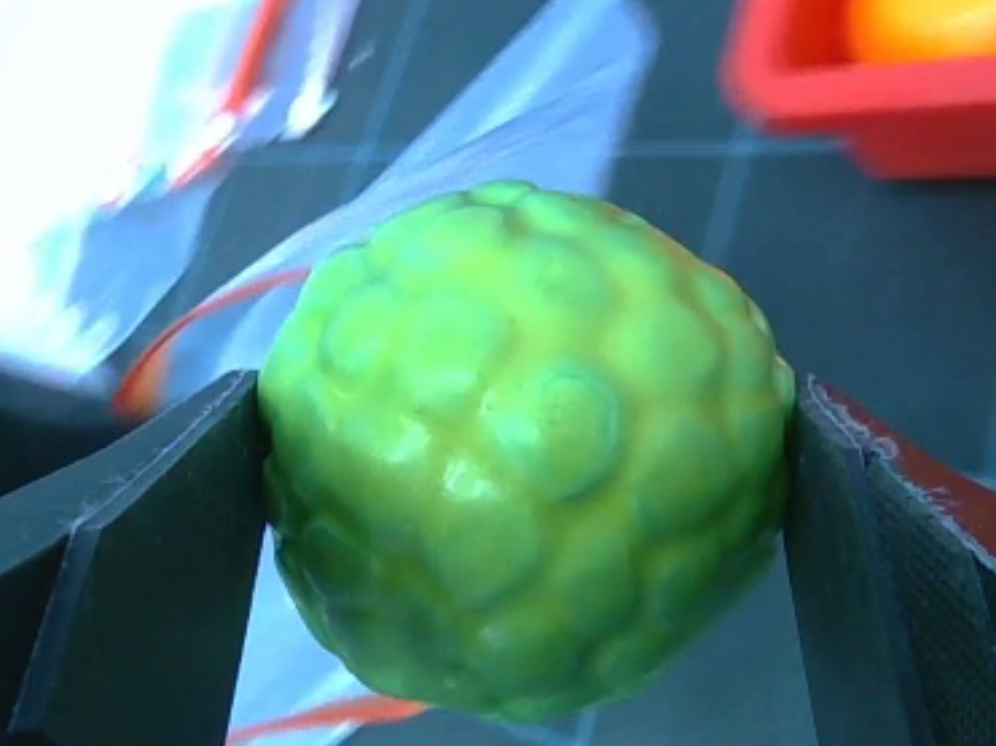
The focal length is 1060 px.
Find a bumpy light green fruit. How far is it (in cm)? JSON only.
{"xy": [527, 406], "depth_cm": 11.5}
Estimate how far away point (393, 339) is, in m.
0.121
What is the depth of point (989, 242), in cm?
31.9
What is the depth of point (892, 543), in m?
0.103
